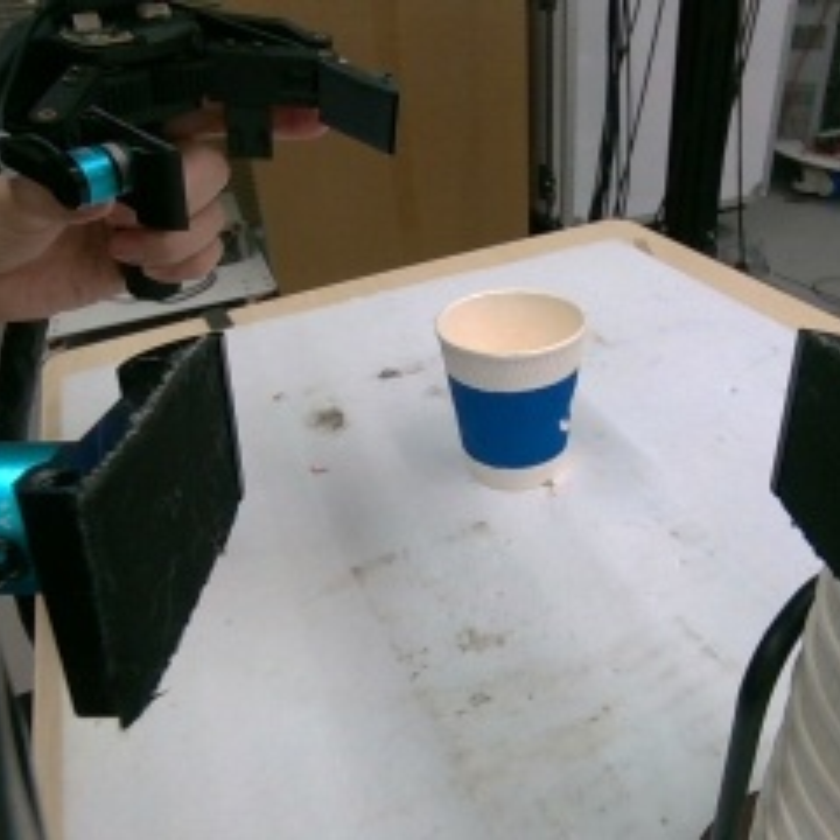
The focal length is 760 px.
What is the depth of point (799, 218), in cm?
275.5
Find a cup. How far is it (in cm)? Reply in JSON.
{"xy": [516, 386], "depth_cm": 38.4}
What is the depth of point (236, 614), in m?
0.36
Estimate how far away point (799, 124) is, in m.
3.04
